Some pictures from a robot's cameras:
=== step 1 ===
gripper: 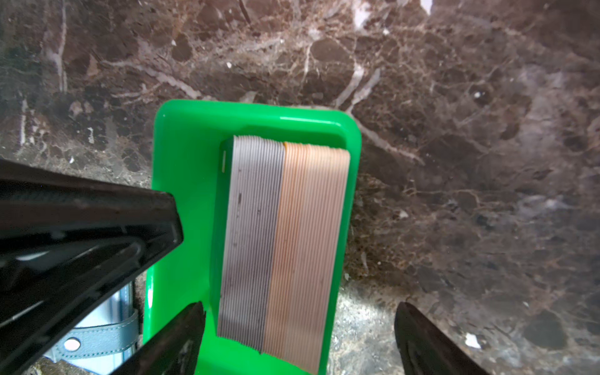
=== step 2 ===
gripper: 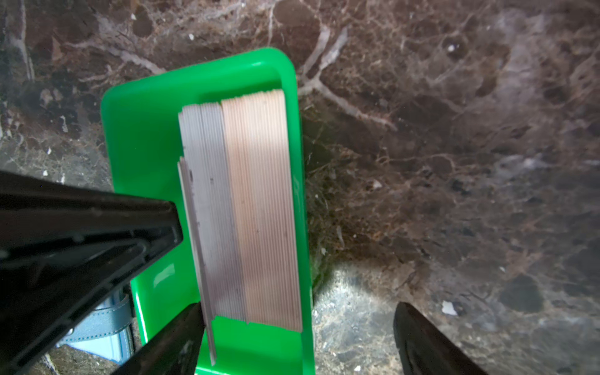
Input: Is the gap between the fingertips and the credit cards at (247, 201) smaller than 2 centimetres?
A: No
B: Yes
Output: A
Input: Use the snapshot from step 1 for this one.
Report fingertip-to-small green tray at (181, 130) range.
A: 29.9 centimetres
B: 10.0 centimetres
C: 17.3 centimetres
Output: B
